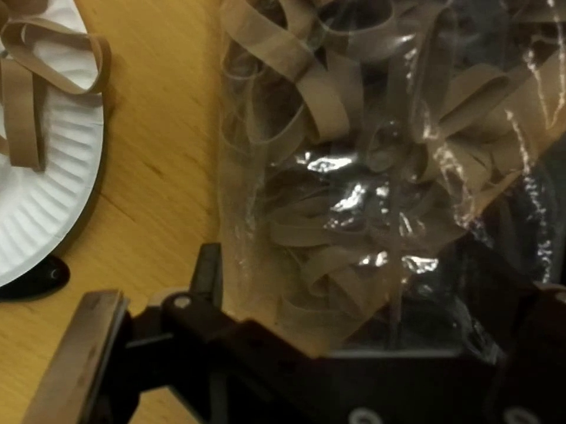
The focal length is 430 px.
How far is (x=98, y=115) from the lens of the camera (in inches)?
8.20

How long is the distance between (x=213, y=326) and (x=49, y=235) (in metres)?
0.167

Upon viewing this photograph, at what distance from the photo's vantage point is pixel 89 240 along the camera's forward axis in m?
0.240

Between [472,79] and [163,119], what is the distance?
0.149 metres

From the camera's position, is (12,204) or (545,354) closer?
(545,354)

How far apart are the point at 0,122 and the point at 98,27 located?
0.070 m

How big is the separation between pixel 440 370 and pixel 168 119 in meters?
0.182

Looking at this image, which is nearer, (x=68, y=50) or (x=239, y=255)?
(x=68, y=50)

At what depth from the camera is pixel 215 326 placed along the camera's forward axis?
3.83 inches

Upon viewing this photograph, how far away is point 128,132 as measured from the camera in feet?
0.730

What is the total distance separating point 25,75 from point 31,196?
0.208 ft

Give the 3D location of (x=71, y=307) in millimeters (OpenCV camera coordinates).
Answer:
(-127, 57, 254)

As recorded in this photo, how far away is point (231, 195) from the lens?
231 mm

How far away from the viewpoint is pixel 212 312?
0.339ft

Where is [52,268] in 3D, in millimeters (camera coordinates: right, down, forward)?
(-131, 33, 241)

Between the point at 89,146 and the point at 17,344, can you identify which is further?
the point at 17,344

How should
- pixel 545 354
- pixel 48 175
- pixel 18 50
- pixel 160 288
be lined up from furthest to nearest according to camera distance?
pixel 160 288
pixel 48 175
pixel 18 50
pixel 545 354

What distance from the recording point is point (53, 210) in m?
0.222

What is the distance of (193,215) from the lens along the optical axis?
0.242m

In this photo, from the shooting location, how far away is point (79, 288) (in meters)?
0.250

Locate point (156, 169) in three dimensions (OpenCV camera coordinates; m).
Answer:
(-0.068, -0.023, 0.231)

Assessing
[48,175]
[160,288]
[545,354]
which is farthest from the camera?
[160,288]
